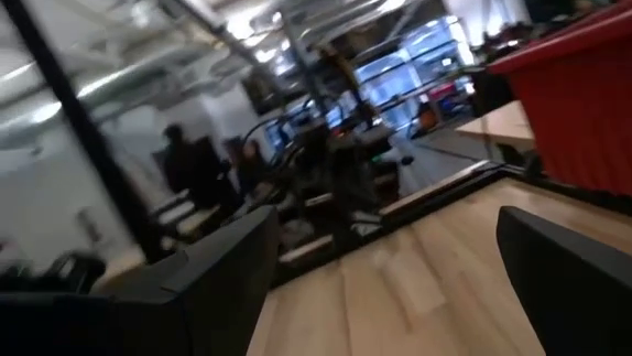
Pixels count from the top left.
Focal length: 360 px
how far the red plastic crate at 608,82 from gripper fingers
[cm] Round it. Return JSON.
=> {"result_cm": 36}
